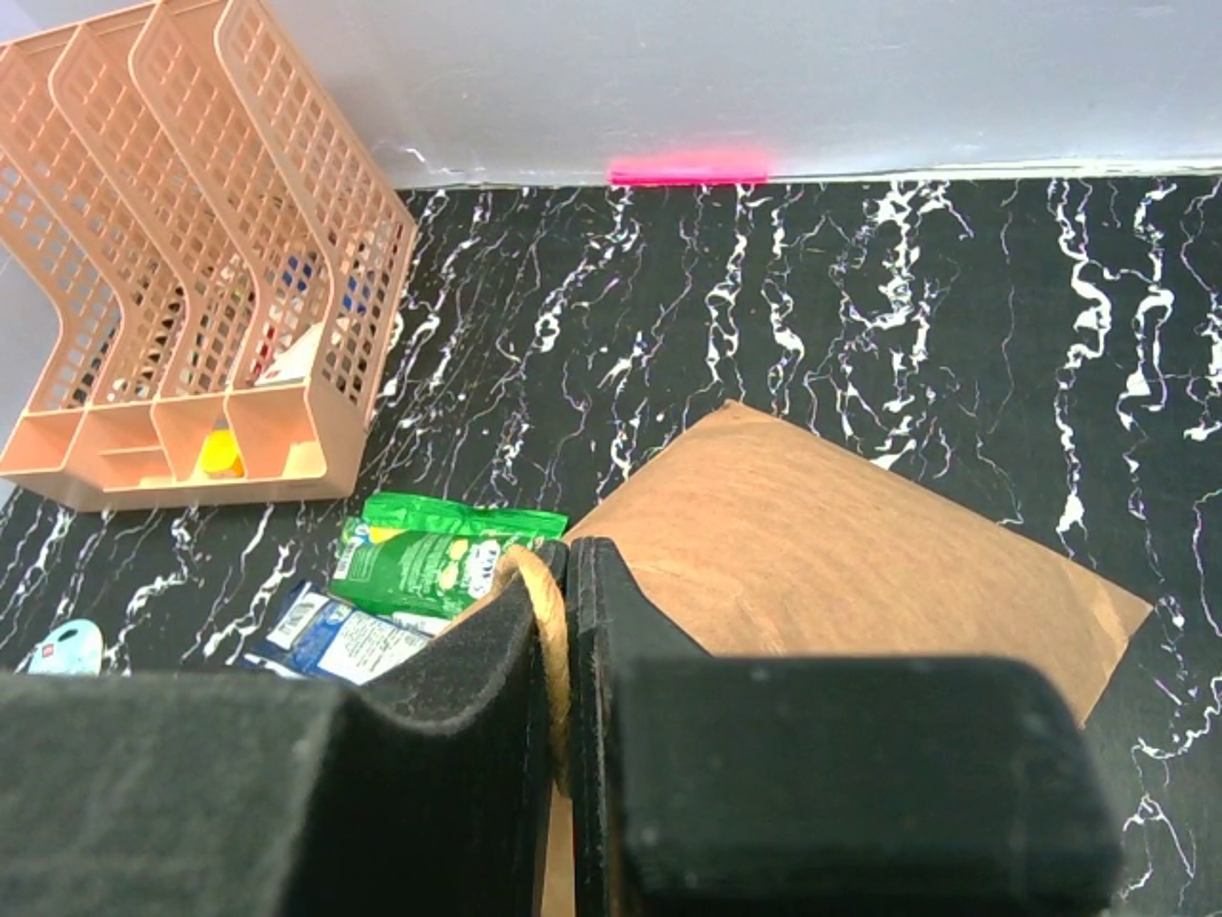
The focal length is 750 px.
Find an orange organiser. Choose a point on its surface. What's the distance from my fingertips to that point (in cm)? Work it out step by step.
Where the fingertips would meet: pixel (571, 550), depth: about 14.9 cm
Orange organiser: pixel (231, 195), depth: about 65.5 cm
Ahead = object depth - fingertip depth = 65.5 - 14.9 = 50.6 cm
Right of the fingertips: about -32.6 cm
Down from the fingertips: about -25.4 cm
Distance = sqrt(ahead^2 + right^2 + down^2) = sqrt(50.6^2 + (-32.6)^2 + (-25.4)^2) = 65.3 cm
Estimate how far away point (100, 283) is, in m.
0.78
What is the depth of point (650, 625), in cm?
9.8
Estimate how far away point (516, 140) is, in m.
0.76
